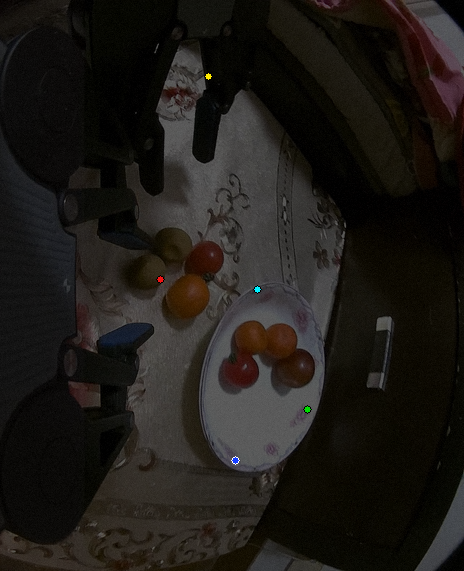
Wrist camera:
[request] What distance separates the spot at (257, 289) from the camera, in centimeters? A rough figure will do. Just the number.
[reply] 22
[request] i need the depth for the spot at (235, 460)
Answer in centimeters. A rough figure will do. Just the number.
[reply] 19
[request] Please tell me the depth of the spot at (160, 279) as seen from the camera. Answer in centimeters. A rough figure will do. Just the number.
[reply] 18
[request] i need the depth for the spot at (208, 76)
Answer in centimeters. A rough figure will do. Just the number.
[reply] 12
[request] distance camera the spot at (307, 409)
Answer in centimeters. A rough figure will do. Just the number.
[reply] 27
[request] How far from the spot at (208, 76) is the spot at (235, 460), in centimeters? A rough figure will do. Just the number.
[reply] 28
